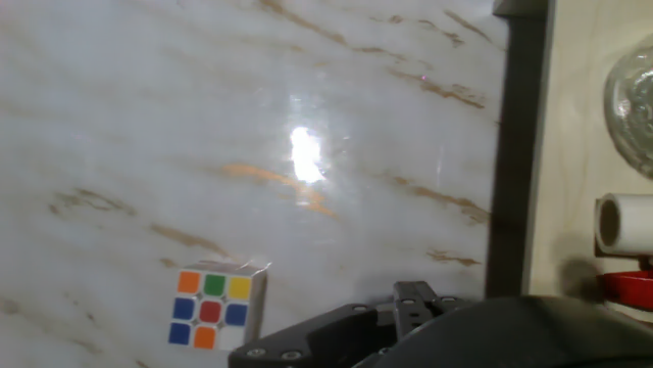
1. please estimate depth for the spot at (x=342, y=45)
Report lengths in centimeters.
Estimated at 40.5 centimeters.
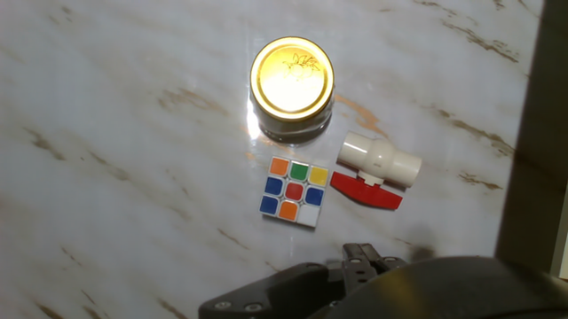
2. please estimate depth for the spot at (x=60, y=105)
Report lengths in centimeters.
Estimated at 42.6 centimeters.
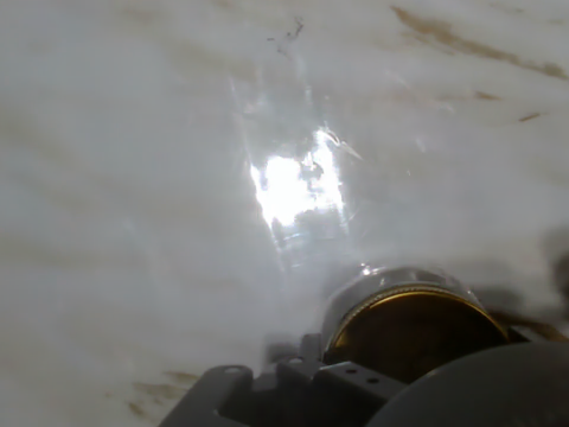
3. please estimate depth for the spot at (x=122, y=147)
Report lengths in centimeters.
Estimated at 29.3 centimeters.
